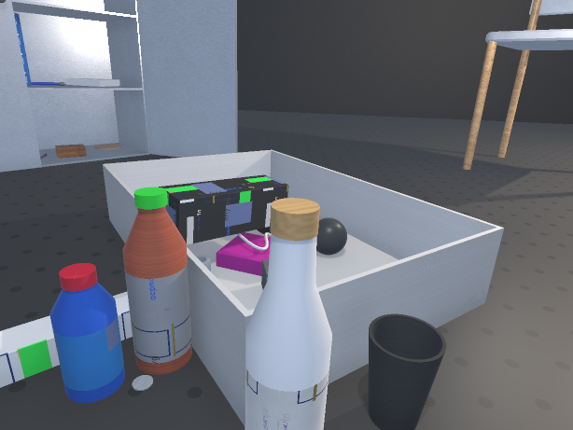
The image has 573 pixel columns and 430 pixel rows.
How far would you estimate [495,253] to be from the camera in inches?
21.09

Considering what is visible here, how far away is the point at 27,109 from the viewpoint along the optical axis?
44.32 inches

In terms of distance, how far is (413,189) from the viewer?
1132mm

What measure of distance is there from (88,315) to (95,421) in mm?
99

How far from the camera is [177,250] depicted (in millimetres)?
380

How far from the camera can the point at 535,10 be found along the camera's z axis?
1477 mm

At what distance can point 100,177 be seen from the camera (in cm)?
111.8

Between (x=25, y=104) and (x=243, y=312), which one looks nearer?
(x=243, y=312)

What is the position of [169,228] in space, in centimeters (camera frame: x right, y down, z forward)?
(-11.4, 1.4, 37.7)

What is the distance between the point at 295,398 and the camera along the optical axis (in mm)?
250

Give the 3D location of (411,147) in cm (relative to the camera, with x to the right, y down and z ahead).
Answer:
(58.6, -31.6, 181.2)

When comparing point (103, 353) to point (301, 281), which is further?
point (103, 353)

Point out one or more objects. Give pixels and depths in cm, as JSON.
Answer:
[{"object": "box", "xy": [222, 206], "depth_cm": 59.3}, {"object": "bottle", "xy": [87, 336], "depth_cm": 34.9}]

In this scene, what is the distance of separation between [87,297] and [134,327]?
0.226ft

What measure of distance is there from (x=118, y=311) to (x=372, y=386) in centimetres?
29.6

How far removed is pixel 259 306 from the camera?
253 mm

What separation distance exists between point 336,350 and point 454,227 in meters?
0.301

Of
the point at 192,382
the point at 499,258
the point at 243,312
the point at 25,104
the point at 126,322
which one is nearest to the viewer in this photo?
the point at 243,312
